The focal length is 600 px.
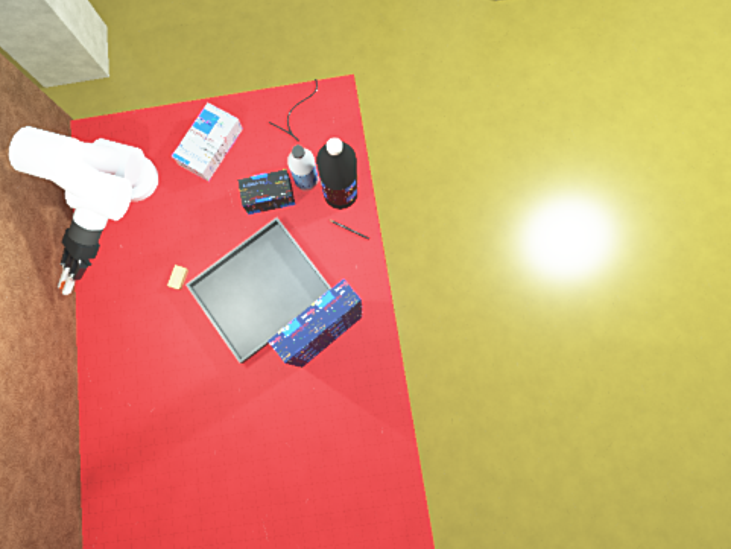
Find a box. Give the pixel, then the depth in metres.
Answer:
[266, 192], 1.404 metres

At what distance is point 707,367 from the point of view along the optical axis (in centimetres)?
225.2

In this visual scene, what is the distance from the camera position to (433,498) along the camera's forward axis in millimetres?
2168

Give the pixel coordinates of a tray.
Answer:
[257, 289]

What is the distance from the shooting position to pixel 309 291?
1.44 metres

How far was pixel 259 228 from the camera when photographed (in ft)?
4.84

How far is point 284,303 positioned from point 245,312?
0.323 ft

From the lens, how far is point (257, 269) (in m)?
1.45

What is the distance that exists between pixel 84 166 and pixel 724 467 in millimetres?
2234

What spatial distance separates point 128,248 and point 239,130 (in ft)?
1.36

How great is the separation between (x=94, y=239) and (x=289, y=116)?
1.931 ft

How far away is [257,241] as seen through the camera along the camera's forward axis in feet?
4.81

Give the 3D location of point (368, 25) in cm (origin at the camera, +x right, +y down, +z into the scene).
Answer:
(0.6, -107.7, 249.5)

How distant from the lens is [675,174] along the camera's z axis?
2378 mm

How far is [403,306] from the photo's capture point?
2284 mm

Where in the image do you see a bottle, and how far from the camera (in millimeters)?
[303,168], 1349 millimeters

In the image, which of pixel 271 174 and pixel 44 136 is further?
pixel 271 174

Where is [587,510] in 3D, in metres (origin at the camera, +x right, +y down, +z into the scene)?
(0.739, 0.790, 2.166)

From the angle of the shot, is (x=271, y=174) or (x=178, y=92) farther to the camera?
(x=178, y=92)

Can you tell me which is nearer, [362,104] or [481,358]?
[481,358]
